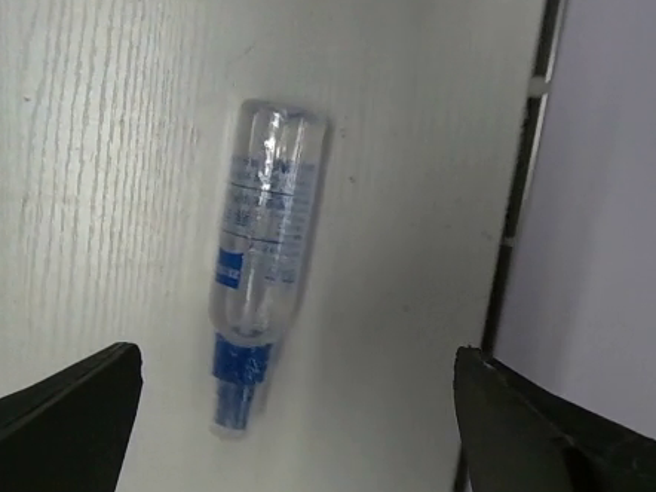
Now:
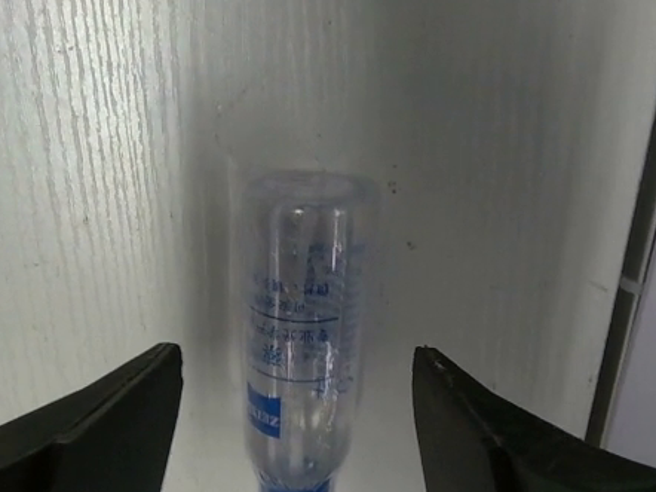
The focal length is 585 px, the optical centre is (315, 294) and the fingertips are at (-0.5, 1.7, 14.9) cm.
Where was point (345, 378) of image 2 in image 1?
[291, 266]
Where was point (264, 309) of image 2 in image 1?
[241, 182]
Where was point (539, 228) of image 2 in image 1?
[444, 182]
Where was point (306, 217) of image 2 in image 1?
[281, 119]
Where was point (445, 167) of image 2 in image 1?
[381, 123]
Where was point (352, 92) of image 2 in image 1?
[322, 59]
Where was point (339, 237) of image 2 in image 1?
[301, 141]
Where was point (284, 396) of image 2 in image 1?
[245, 253]
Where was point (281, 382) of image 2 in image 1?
[244, 240]
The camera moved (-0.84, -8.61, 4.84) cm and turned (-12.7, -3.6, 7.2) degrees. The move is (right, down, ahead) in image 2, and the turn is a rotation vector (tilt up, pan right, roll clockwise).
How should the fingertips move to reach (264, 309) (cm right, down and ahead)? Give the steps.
Same point in image 1: (241, 182)
Lens distortion: small
With the camera's turn undone = (241, 182) rotated by (12.7, 3.6, -7.2) degrees = (252, 50)
Disparity in y = 50 - 309 = -259 px
Pixels from centre = 50 - 294 = -244 px
Depth = (focal length × move down - pixels from centre × move ahead) / disparity = (585 × (-8.61) - (-244) × 4.84) / (-259) = (-5036.85 - (-1180.96)) / (-259) = -3855.89 / (-259) = 14.9 cm
Right of the camera = (x - centre x) × depth / focal length = (264 - 315) × 14.9 / 585 = -1.3 cm
Down from the camera = (y - centre y) × depth / focal length = (309 - 294) × 14.9 / 585 = 0.4 cm
From the fingertips = (right, down, depth) - fingertips = (-1.3, 0.4, 14.9) - (-0.5, 1.7, 14.9) = (-0.8, -1.3, 0.0) cm
Is that point where the fingertips would close? maybe
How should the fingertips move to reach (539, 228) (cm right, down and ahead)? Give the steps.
Same point in image 1: (444, 182)
Lens distortion: small
With the camera's turn undone = (444, 182) rotated by (12.7, 3.6, -7.2) degrees = (469, 17)
Disparity in y = 17 - 228 = -211 px
Pixels from centre = 17 - 294 = -277 px
Depth = (focal length × move down - pixels from centre × move ahead) / disparity = (585 × (-8.61) - (-277) × 4.84) / (-211) = (-5036.85 - (-1340.68)) / (-211) = -3696.17 / (-211) = 17.5 cm
Right of the camera = (x - centre x) × depth / focal length = (539 - 315) × 17.5 / 585 = 6.7 cm
Down from the camera = (y - centre y) × depth / focal length = (228 - 294) × 17.5 / 585 = -2.0 cm
From the fingertips = (right, down, depth) - fingertips = (6.7, -2.0, 17.5) - (-0.5, 1.7, 14.9) = (7.2, -3.7, 2.6) cm
Is that point where the fingertips would close? no
